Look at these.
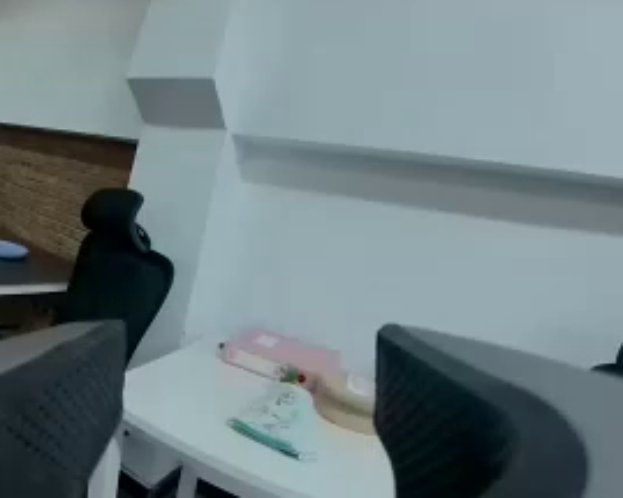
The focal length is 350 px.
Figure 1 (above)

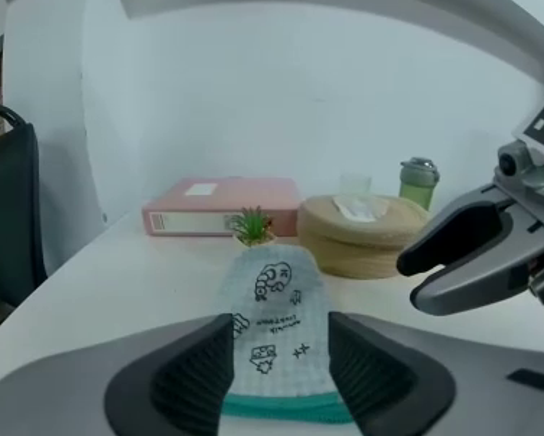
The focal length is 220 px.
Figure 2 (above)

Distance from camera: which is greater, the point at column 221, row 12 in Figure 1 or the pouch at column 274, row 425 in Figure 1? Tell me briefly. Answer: My answer is the point at column 221, row 12 in Figure 1.
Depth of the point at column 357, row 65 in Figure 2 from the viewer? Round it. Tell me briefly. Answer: Close to 0.52 metres.
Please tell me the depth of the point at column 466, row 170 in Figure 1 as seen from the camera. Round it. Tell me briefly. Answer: It's 1.15 metres away.
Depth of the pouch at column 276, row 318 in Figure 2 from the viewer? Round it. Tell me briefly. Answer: It's 0.22 metres away.
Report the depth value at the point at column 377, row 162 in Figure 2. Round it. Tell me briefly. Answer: Roughly 0.65 metres.
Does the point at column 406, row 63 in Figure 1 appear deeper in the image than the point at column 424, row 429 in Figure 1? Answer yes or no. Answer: yes
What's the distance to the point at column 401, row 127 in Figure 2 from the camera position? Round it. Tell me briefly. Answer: It's 0.60 metres away.
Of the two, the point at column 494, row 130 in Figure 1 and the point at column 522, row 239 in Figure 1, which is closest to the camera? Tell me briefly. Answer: The point at column 494, row 130 in Figure 1 is closer.
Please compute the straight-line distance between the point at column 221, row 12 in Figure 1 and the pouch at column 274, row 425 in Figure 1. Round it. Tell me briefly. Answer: ~1.21 metres
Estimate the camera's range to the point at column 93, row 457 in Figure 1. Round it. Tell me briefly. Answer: Estimated at 0.09 metres.
